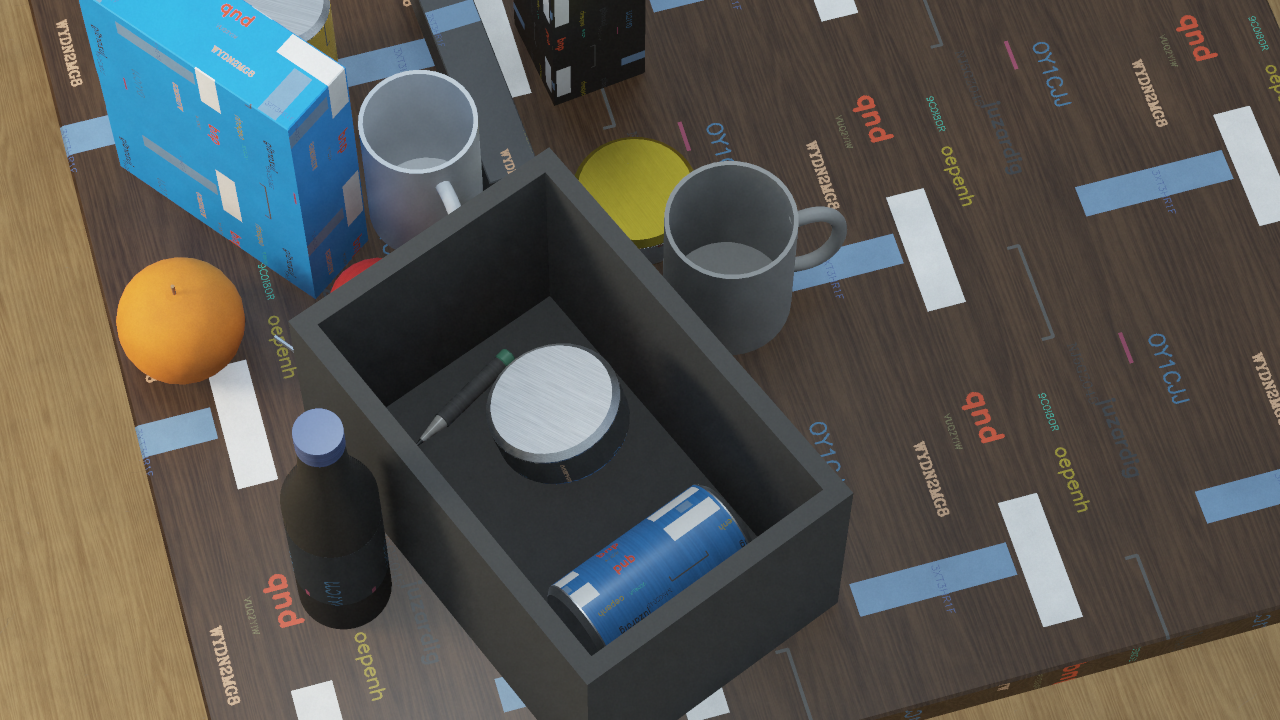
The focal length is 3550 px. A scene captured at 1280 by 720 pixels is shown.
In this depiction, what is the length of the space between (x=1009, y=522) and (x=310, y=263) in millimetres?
485

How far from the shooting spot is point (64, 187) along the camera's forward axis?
11.328ft

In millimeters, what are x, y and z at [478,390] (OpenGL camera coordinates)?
(-106, -20, -2318)

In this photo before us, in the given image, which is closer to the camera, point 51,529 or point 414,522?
point 414,522

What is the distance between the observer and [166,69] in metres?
2.21

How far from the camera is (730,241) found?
2377 mm

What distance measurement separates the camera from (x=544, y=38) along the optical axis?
2375 millimetres

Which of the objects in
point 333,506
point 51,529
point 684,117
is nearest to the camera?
point 333,506

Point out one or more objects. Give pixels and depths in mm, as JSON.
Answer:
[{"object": "mug", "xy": [419, 139], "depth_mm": 2383}]

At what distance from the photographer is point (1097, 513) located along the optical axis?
2.29 m

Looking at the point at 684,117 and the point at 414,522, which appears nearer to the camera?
the point at 414,522

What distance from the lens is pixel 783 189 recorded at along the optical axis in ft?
7.47

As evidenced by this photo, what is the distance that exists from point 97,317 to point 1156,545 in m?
1.40

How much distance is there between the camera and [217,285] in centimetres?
228.9

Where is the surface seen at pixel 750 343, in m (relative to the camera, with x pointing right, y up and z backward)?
(0.073, 0.011, -2.335)

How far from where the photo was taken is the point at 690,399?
2233 mm

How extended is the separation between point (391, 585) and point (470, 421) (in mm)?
126

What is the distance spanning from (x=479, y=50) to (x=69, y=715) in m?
1.05
